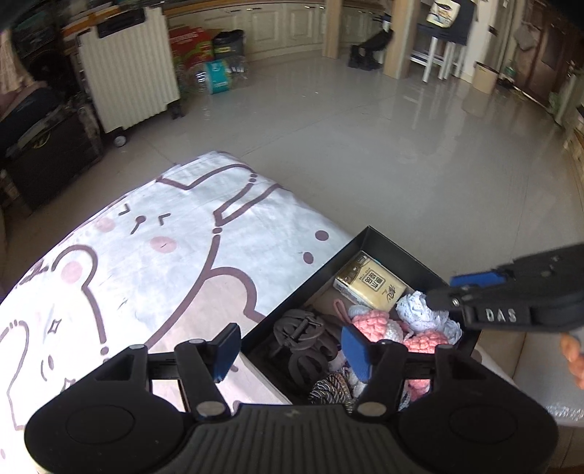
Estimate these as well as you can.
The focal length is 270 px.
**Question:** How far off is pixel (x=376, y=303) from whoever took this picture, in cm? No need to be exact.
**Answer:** 29 centimeters

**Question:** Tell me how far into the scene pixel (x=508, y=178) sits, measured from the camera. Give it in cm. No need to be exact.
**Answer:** 81 centimeters

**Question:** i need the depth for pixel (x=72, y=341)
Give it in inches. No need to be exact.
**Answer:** 11 inches

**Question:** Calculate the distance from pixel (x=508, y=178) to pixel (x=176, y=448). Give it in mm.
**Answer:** 1258 millimeters

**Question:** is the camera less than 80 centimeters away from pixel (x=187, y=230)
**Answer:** yes

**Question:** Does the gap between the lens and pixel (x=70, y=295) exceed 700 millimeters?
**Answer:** no

